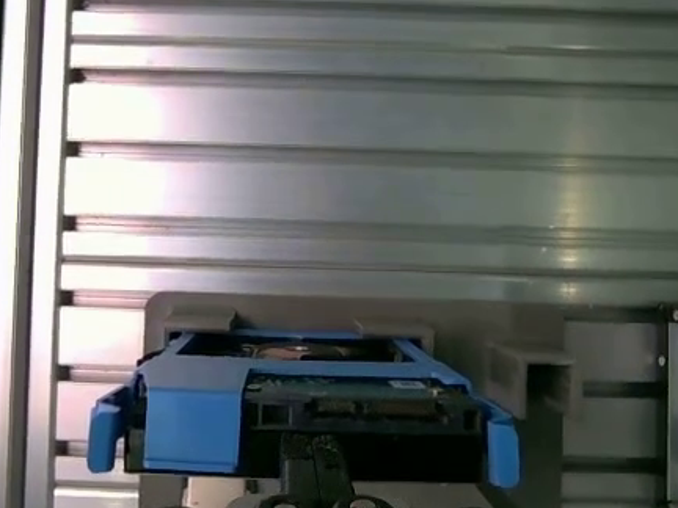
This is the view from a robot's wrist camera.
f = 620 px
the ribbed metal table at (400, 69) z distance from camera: 33.0 cm
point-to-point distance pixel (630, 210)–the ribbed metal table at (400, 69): 14.3 cm
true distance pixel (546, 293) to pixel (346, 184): 12.1 cm
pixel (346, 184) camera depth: 32.9 cm
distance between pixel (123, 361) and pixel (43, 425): 5.4 cm
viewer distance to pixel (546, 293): 34.1 cm
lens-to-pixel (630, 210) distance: 34.4 cm
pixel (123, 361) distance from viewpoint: 32.0 cm
